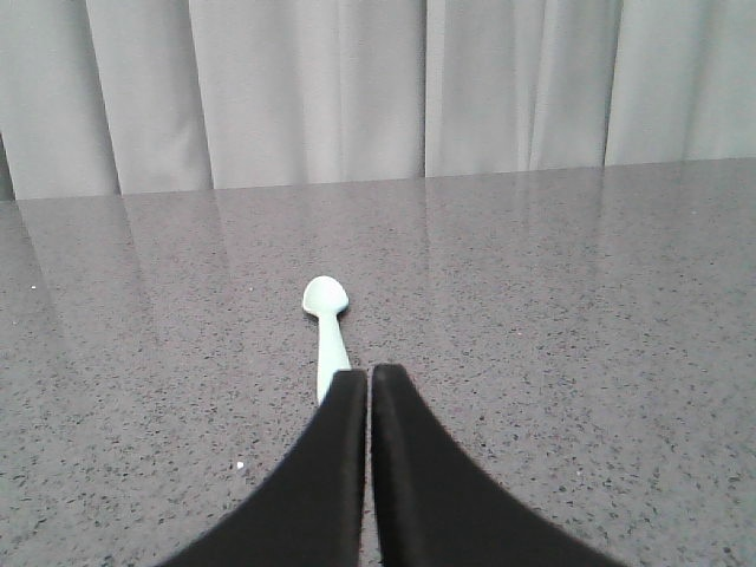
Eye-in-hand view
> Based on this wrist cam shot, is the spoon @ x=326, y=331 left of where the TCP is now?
Yep.
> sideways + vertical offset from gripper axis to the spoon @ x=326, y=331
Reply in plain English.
The alignment correction needed for the spoon @ x=326, y=331 in the gripper frame is 2.0 cm to the left and 10.6 cm down.
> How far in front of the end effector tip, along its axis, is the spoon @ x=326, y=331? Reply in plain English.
The remaining forward travel before the fingers are even with the spoon @ x=326, y=331 is 22.6 cm.
